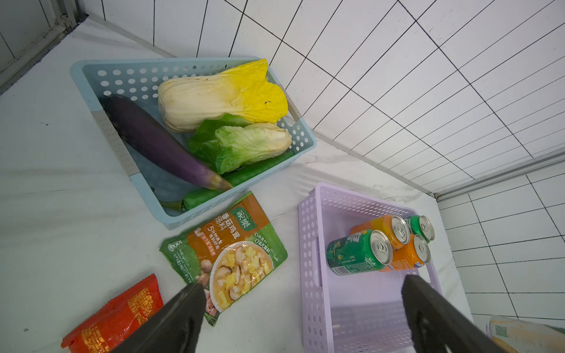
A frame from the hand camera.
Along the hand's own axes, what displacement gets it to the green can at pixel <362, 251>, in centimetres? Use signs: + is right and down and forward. (11.5, 16.3, 17.9)
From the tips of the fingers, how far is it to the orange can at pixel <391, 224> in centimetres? 34.3
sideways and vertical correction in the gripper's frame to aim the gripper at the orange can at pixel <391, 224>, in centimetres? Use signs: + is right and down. (18.9, 15.9)
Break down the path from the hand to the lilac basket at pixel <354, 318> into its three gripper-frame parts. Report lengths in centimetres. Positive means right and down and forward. (12.1, 32.1, 16.9)
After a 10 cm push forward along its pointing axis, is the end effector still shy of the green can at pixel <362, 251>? Yes
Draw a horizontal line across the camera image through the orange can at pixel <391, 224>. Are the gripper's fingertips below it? Yes
